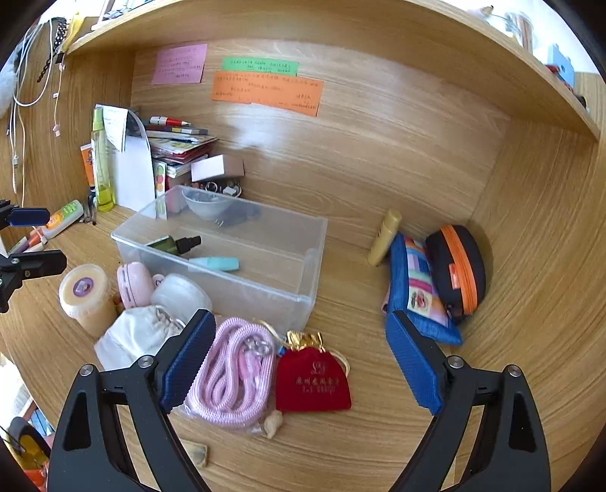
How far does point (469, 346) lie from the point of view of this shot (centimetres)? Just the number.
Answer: 23.6
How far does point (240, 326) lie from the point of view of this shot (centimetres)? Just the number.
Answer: 22.9
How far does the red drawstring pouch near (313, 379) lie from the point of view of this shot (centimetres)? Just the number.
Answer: 20.1
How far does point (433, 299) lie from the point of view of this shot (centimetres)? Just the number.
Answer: 26.9
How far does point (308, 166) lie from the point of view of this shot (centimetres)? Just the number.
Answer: 38.5
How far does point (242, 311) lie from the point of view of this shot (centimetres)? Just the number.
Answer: 24.5
